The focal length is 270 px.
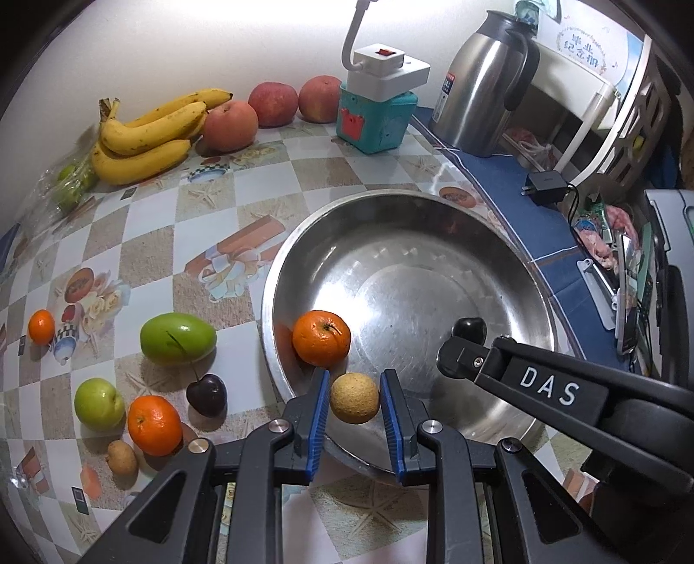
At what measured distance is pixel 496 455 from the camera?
0.061 meters

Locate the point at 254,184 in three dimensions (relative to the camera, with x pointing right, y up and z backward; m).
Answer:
(-0.100, 0.124, -0.241)

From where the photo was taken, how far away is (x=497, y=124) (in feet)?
1.001

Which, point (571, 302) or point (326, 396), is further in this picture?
point (571, 302)

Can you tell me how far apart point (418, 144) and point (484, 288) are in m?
0.245

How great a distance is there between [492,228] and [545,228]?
0.562 feet

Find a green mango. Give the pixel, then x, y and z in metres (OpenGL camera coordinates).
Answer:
(177, 339), at (-0.106, -0.021, -0.137)

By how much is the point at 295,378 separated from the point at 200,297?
104 millimetres

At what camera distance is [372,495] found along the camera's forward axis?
0.140 metres

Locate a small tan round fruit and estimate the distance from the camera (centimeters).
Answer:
(354,398), 10.4 centimeters

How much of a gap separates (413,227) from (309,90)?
26.2 cm

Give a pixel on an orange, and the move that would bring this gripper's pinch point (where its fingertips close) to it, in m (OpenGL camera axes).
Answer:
(321, 337), offset (-0.017, 0.016, -0.023)

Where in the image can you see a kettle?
[486,83]

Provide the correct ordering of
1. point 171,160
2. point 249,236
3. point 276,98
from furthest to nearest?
point 276,98, point 171,160, point 249,236

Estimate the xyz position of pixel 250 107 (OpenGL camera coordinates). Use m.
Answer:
(-0.122, 0.237, -0.238)

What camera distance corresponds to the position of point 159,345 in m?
0.133

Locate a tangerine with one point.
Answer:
(40, 326)

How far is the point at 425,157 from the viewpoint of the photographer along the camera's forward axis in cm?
31.3

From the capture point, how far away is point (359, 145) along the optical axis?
289 millimetres

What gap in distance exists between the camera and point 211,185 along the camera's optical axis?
0.770 ft

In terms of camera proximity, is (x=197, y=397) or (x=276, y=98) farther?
(x=276, y=98)

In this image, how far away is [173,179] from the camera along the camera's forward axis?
0.233 m

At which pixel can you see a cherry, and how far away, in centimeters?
(206, 394), 13.7 centimeters
